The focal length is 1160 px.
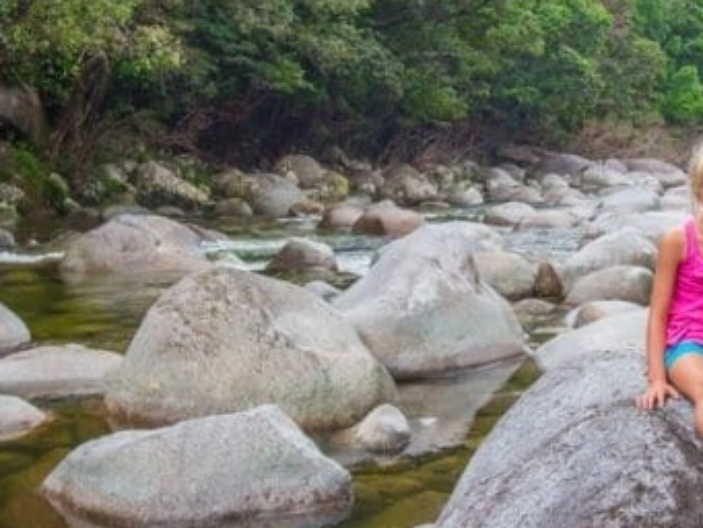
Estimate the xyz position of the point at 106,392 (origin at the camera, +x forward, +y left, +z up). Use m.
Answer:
(8.03, 1.63, -0.86)

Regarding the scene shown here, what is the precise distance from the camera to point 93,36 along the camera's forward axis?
56.3 feet

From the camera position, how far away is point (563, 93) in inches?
1561

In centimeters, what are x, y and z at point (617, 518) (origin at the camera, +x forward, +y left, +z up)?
(270, -62, -60)

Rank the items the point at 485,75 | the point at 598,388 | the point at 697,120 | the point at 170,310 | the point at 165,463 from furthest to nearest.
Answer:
1. the point at 697,120
2. the point at 485,75
3. the point at 170,310
4. the point at 165,463
5. the point at 598,388

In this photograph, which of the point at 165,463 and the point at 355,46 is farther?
the point at 355,46

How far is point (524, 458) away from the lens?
3.39 m

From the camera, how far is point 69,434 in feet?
25.0

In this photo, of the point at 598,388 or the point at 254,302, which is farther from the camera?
the point at 254,302

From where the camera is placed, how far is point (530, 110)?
137 feet

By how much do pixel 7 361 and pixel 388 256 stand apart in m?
3.31

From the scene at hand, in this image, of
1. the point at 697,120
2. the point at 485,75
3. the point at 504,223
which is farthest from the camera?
the point at 697,120

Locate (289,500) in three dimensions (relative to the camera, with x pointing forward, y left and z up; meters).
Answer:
(6.14, 0.31, -1.23)

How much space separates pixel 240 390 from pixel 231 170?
21.3m

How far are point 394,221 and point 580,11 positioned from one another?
21732 mm

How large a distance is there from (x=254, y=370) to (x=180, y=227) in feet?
32.4

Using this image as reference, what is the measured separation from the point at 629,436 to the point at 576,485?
0.69 ft

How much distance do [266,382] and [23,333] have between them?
3671mm

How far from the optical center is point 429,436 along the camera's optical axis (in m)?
7.72

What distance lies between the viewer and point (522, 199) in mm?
32441

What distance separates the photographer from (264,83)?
94.1ft

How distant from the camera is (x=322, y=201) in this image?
27.8 meters
